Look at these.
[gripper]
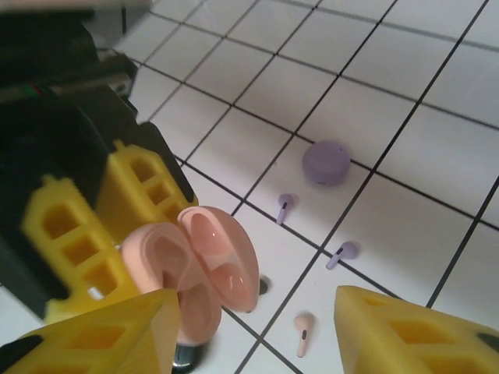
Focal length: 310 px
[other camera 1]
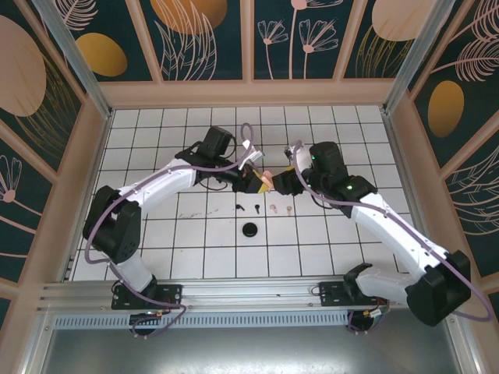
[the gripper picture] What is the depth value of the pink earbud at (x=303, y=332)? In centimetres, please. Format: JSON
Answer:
{"result_cm": 26.8}
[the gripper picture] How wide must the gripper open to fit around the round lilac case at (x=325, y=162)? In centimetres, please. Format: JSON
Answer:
{"result_cm": 4.8}
